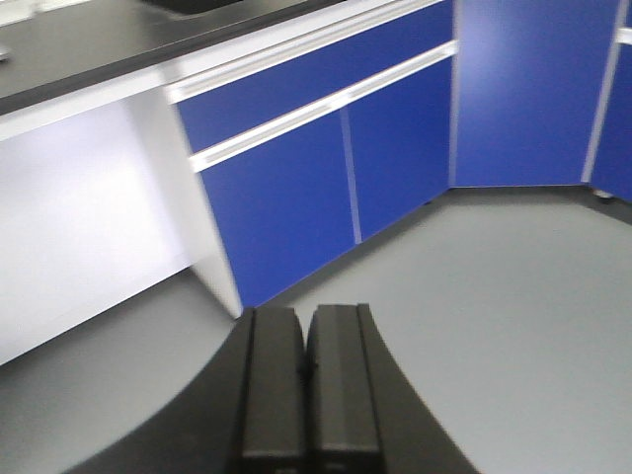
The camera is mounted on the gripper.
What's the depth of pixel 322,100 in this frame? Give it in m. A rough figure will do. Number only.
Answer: 1.1
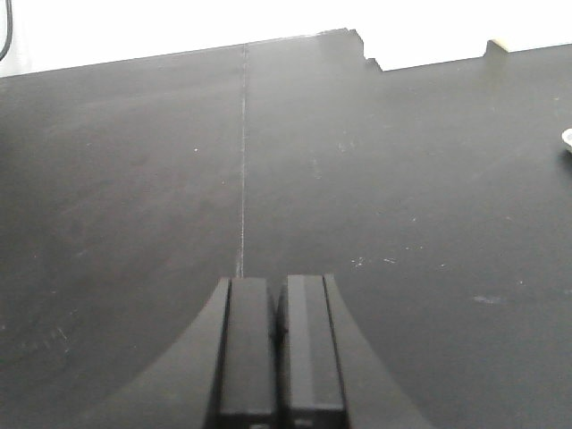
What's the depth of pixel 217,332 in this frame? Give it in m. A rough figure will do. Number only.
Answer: 0.1
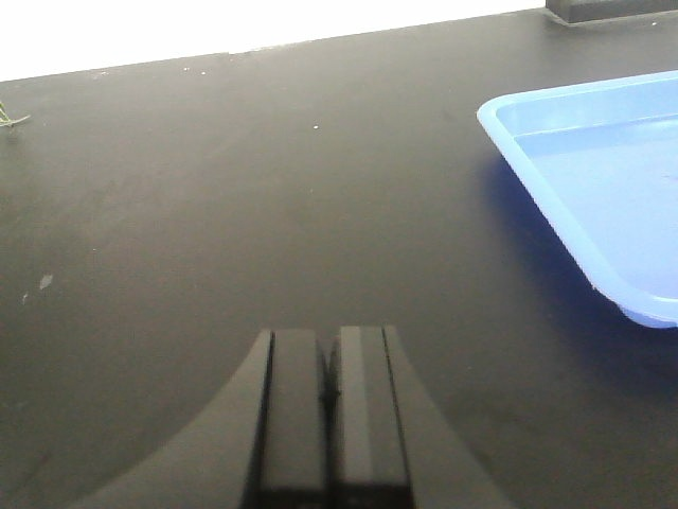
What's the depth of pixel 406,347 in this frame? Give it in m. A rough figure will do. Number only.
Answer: 0.3
